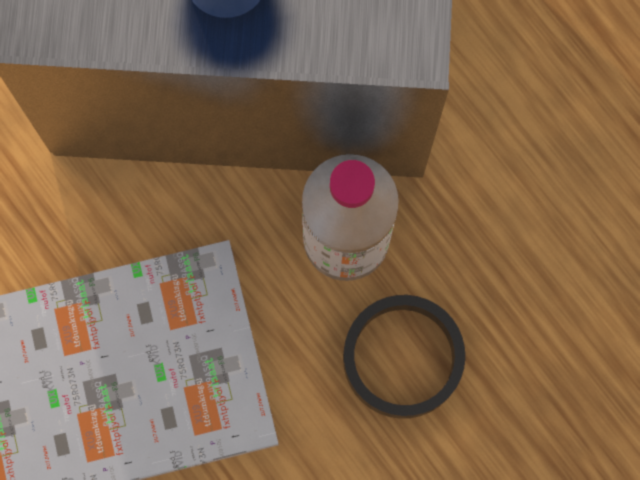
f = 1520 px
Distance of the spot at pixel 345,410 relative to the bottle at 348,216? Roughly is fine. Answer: 20 cm
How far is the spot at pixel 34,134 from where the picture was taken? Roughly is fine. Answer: 121 cm
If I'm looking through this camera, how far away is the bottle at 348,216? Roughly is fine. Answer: 103 cm
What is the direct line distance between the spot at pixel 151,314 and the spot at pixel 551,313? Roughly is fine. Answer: 31 cm
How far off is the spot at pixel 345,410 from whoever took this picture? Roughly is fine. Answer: 116 cm
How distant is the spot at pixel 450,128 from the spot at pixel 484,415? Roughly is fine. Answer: 23 cm
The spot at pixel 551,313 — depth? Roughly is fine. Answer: 118 cm
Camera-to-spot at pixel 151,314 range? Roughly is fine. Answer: 116 cm
